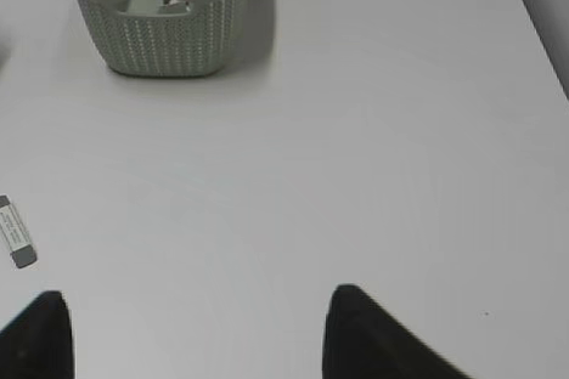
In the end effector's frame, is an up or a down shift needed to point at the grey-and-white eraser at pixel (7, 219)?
The gripper should go down.
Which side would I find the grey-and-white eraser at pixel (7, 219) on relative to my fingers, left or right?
Confirmed: left.
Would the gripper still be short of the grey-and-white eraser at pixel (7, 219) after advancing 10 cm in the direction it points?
Yes.
